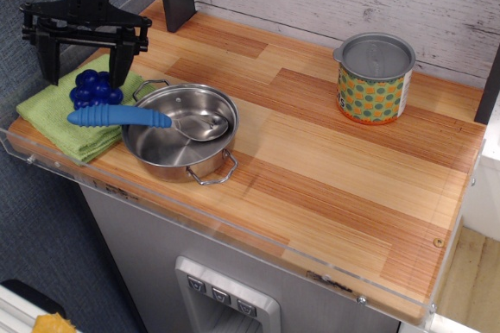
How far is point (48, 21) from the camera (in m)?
0.428
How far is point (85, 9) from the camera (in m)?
0.420
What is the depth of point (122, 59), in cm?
45.2
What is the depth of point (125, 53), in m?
0.450
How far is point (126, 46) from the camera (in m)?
0.446
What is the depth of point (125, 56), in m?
0.452
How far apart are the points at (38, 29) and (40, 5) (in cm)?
2.0
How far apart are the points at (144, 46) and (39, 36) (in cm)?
8.5
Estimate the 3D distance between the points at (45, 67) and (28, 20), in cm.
4.1
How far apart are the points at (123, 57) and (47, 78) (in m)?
0.066
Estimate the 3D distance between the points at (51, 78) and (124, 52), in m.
0.067
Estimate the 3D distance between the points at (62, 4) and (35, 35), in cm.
3.4
